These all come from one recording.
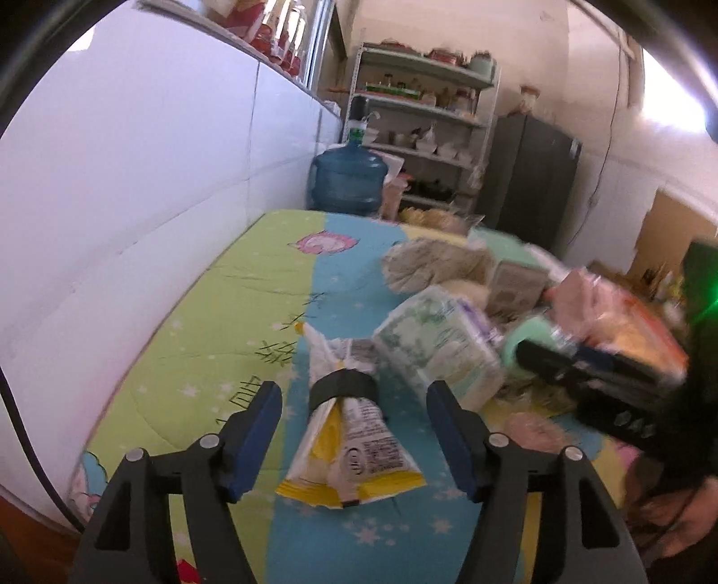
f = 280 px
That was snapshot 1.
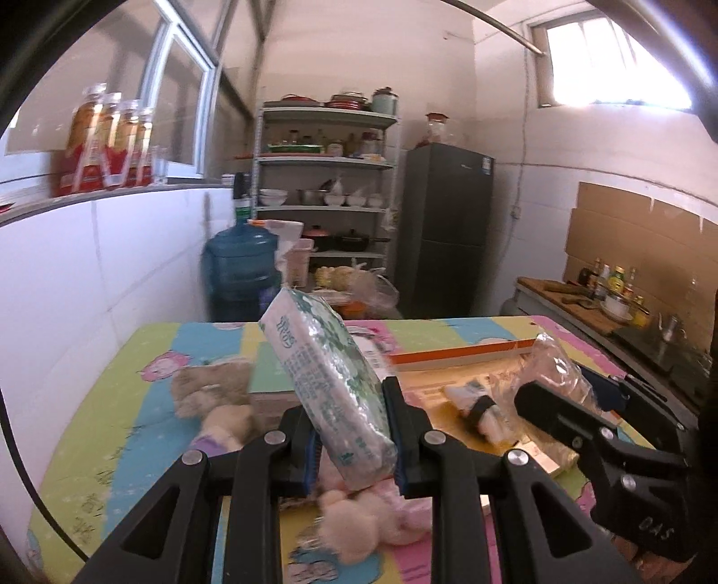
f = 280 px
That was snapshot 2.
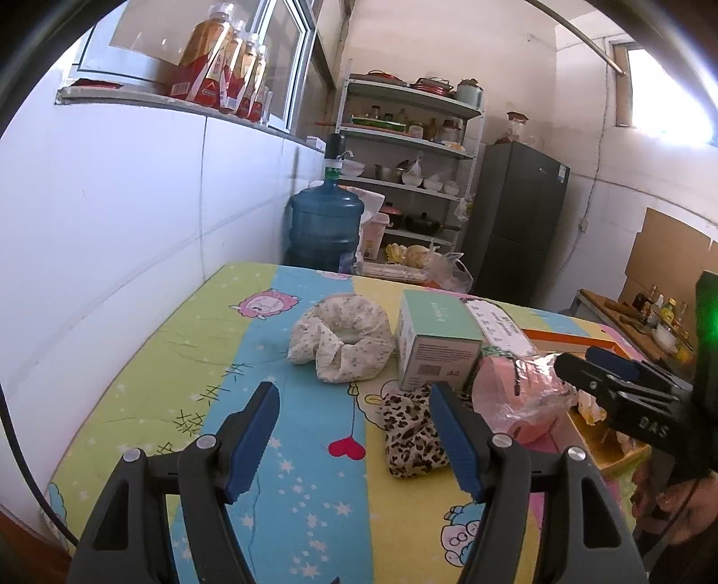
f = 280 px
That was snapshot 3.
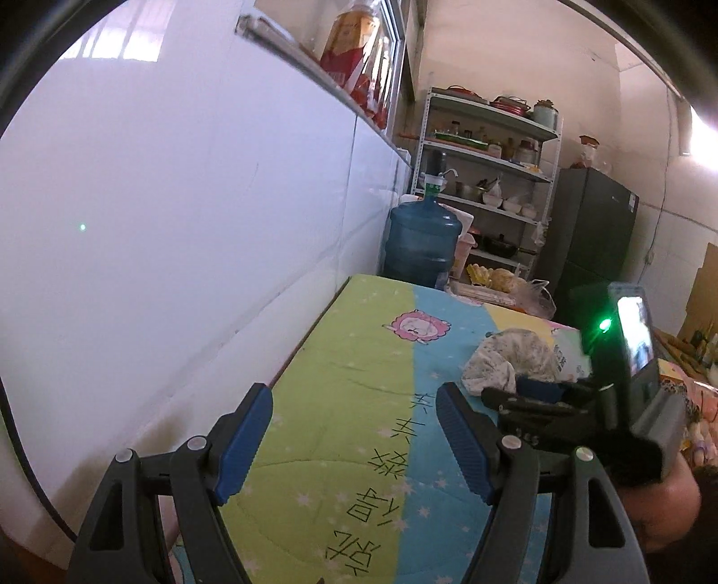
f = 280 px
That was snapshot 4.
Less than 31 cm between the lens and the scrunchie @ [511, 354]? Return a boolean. True
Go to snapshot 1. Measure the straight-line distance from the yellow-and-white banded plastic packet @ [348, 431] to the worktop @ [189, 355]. Measured point to point, the yellow-and-white banded plastic packet @ [348, 431] and the worktop @ [189, 355] are 13.0 cm apart.
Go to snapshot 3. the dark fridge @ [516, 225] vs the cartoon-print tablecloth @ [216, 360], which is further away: Given the dark fridge @ [516, 225] and the cartoon-print tablecloth @ [216, 360], the farther one from the lens is the dark fridge.
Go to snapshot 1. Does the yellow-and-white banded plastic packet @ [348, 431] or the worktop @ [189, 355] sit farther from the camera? In terms of distance to the camera, between the yellow-and-white banded plastic packet @ [348, 431] and the worktop @ [189, 355] the larger belongs to the worktop.
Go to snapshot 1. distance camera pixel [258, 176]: Pixel [258, 176] has a depth from the camera of 38.3 cm.
